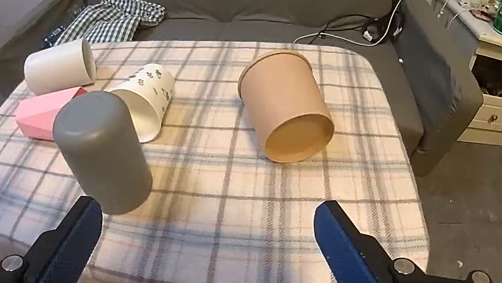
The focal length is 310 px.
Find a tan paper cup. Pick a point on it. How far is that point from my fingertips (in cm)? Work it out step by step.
Where the fingertips would meet: pixel (211, 202), depth ~ 12.9 cm
Tan paper cup: pixel (279, 90), depth ~ 28.0 cm
Ahead = object depth - fingertip depth = 28.0 - 12.9 = 15.1 cm
Right of the fingertips ~ 6.5 cm
Down from the fingertips ~ -6.2 cm
Straight-line distance = sqrt(ahead**2 + right**2 + down**2) = sqrt(15.1**2 + 6.5**2 + (-6.2)**2) = 17.6 cm
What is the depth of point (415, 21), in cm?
70.1
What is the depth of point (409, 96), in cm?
66.7
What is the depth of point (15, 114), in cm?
40.7
